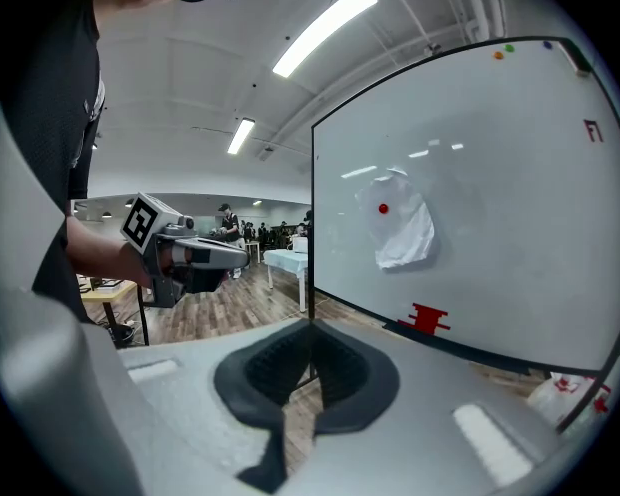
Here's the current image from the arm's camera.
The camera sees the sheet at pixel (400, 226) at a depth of 40.7 centimeters.
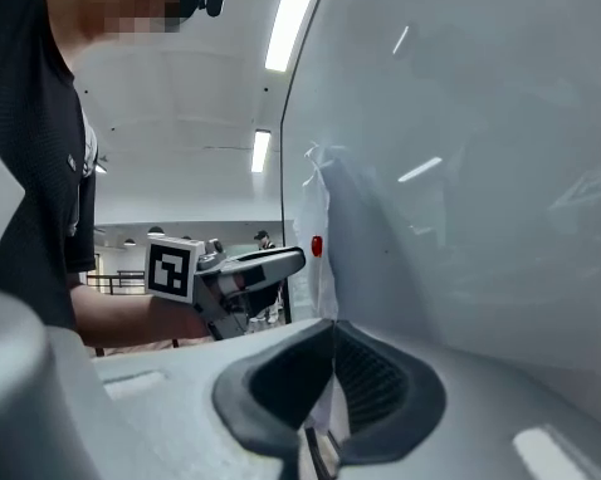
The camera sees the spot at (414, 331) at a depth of 9.5 centimeters.
